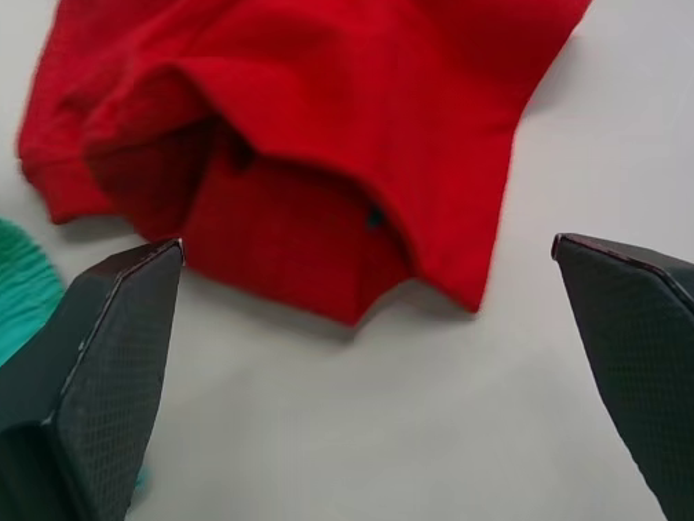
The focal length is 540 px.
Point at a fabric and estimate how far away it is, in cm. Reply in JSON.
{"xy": [287, 65], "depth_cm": 13.8}
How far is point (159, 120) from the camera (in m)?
0.124
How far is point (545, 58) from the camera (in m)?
0.159
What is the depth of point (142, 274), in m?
0.078
